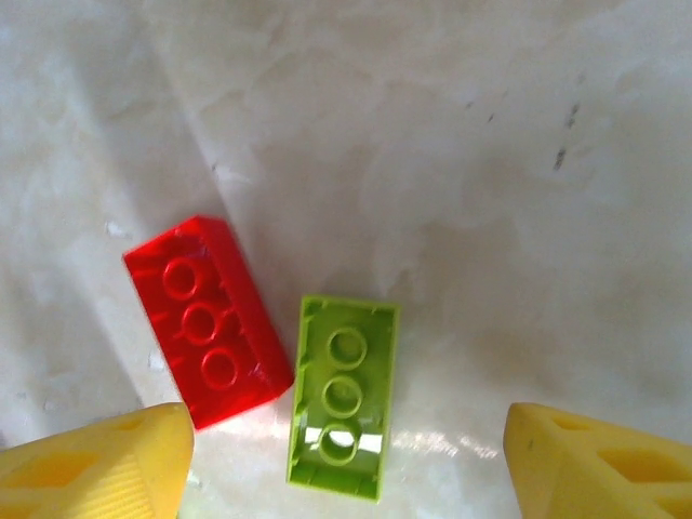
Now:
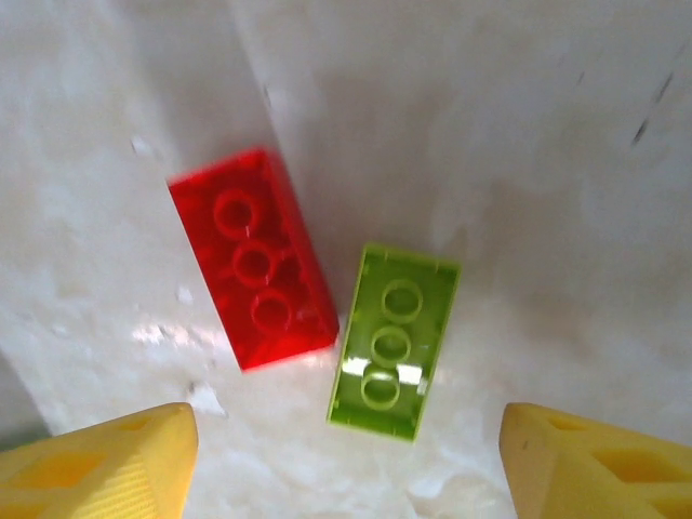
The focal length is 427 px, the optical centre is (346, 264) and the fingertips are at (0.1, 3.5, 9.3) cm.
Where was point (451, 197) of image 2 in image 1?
[388, 243]
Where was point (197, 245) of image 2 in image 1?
[151, 311]
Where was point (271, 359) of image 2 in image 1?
[224, 416]
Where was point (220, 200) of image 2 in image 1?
[167, 266]
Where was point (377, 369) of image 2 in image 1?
[332, 421]
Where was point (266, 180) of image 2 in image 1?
[205, 242]
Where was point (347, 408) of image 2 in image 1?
[308, 467]
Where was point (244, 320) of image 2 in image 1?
[197, 379]
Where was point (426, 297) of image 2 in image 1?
[370, 342]
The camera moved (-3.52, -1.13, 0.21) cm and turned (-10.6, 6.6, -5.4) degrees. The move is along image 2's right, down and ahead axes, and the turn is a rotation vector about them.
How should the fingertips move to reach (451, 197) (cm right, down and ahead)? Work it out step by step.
Same point in image 1: (388, 243)
Lens distortion: small
Without the rotation = (388, 243) rotated by (10.6, -6.6, 5.4) degrees = (345, 164)
Disparity in x = 345 − 451 = -106 px
Pixels from centre = 345 − 346 = -1 px
Depth = (focal length × move right − pixels from centre × move ahead) / disparity = (427 × (-3.52) − (-1) × 0.21) / (-106) = (-1503.04 − (-0.21)) / (-106) = -1502.83 / (-106) = 14.2 cm
Right of the camera = (x − centre x) × depth / focal length = (451 − 346) × 14.2 / 427 = 3.5 cm
Down from the camera = (y − centre y) × depth / focal length = (197 − 264) × 14.2 / 427 = -2.2 cm
From the fingertips = (right, down, depth) − fingertips = (3.5, -2.2, 14.2) − (0.1, 3.5, 9.3) = (3.4, -5.7, 4.9) cm
Between the fingers? no
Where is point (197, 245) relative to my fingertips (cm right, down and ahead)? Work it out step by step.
Same point in image 1: (151, 311)
Lens distortion: small
Without the rotation = (151, 311) rotated by (10.6, -6.6, 5.4) degrees = (88, 210)
Disparity in x = 88 − 197 = -109 px
Pixels from centre = 88 − 346 = -258 px
Depth = (focal length × move right − pixels from centre × move ahead) / disparity = (427 × (-3.52) − (-258) × 0.21) / (-109) = (-1503.04 − (-54.18)) / (-109) = -1448.86 / (-109) = 13.3 cm
Right of the camera = (x − centre x) × depth / focal length = (197 − 346) × 13.3 / 427 = -4.6 cm
Down from the camera = (y − centre y) × depth / focal length = (245 − 264) × 13.3 / 427 = -0.6 cm
From the fingertips = (right, down, depth) − fingertips = (-4.6, -0.6, 13.3) − (0.1, 3.5, 9.3) = (-4.7, -4.1, 4.0) cm
Between the fingers? no
